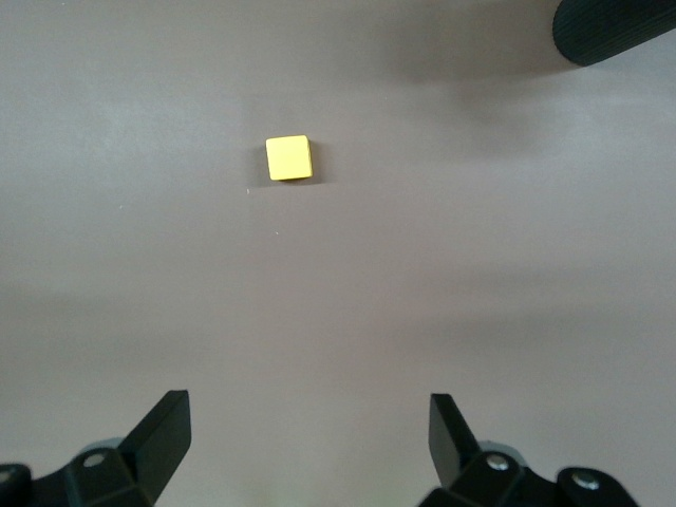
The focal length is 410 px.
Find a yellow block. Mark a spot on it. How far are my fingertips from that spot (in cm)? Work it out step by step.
Where the fingertips would meet: at (313, 403), depth ~ 16.4 cm
Yellow block: at (289, 161), depth ~ 49.0 cm
Ahead = object depth - fingertip depth = 49.0 - 16.4 = 32.6 cm
Right of the fingertips ~ -5.0 cm
Down from the fingertips ~ -17.3 cm
Distance = sqrt(ahead**2 + right**2 + down**2) = sqrt(32.6**2 + (-5.0)**2 + (-17.3)**2) = 37.2 cm
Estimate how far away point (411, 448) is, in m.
0.623
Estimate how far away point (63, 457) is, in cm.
61.6
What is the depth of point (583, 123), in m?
0.540
